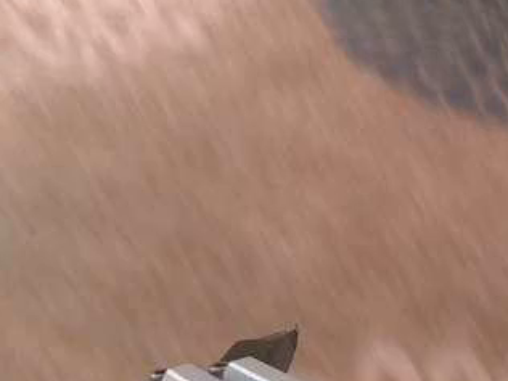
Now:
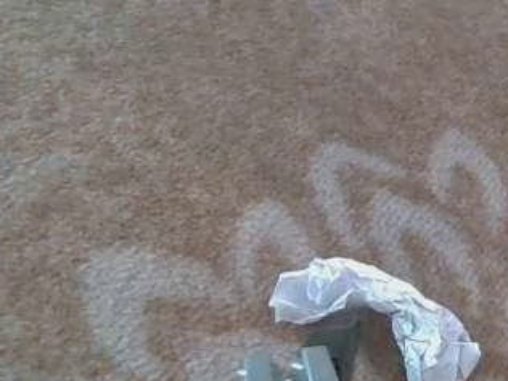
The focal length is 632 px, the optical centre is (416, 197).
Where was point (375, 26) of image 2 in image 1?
[308, 244]
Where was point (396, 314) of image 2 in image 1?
out of view
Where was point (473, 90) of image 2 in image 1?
[394, 290]
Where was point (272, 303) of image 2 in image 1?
out of view
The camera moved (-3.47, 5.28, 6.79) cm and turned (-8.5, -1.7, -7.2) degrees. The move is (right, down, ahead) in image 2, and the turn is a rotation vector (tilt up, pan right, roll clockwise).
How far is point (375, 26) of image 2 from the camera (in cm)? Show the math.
Match in image 1: (308, 244)
Lens distortion: small
With the camera's turn undone = (308, 244) rotated by (8.5, 1.7, 7.2) degrees = (328, 138)
Disparity in y = 138 − 26 = 112 px
Pixels from centre = 138 − 197 = -59 px
Depth = (focal length × move down − pixels from centre × move ahead) ÷ disparity = (632 × 5.28 − (-59) × 6.79) ÷ 112 = (3336.96 − (-400.61)) ÷ 112 = 3737.57 ÷ 112 = 33.4 cm
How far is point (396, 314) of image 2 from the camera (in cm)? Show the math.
Match in image 1: out of view, so can't triangulate
Depth ≈ 22.3 cm
